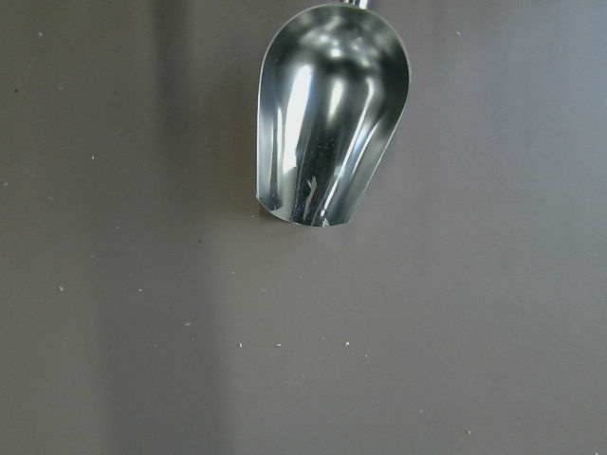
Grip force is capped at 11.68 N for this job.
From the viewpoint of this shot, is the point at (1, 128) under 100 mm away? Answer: No
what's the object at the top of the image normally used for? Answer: Scooping up loose dry goods
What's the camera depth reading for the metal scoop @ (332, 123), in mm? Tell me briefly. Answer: The metal scoop @ (332, 123) sits about 301 mm away.
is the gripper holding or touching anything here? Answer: Can't tell, no gripper visible
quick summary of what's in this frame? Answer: A shiny metal scoop near the top of a plain grey-brown surface scattered with small light specks.
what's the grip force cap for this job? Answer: 11.68 N
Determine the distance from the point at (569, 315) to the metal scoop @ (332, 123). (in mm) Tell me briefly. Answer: It's about 238 mm.
